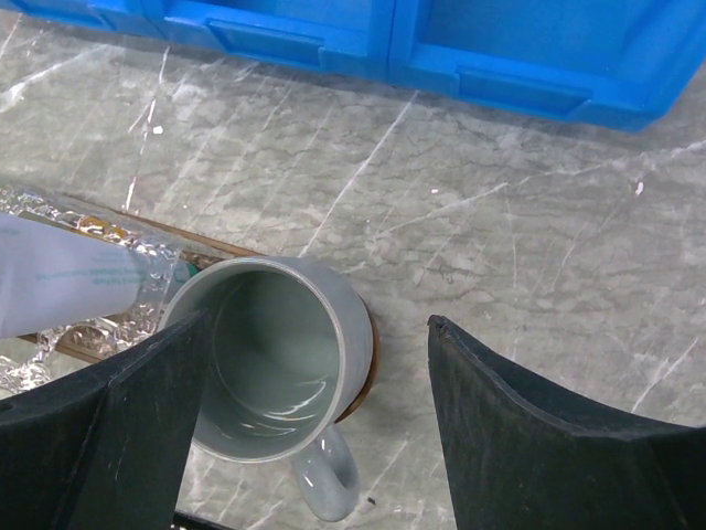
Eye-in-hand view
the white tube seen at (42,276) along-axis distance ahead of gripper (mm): 28
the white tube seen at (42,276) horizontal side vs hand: left
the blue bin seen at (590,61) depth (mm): 310
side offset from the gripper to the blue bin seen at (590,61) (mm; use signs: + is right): +172
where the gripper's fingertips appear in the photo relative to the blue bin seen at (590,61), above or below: below
